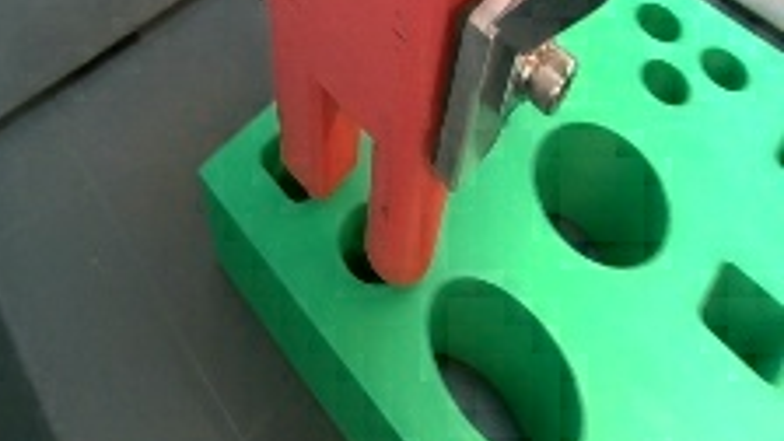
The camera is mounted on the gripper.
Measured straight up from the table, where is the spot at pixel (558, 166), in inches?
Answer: 1.1 inches
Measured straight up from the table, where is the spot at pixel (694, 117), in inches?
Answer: 2.0 inches
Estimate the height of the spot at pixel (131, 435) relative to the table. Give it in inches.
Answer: 0.0 inches
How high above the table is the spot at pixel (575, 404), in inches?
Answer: 1.8 inches
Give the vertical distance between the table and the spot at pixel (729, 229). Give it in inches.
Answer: 2.0 inches
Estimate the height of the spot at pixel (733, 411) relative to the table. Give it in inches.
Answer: 2.0 inches
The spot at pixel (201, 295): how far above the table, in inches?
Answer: 0.0 inches
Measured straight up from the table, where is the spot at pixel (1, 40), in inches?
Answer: 1.0 inches
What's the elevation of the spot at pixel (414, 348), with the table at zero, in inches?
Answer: 2.0 inches
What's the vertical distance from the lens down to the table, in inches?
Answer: 8.6 inches
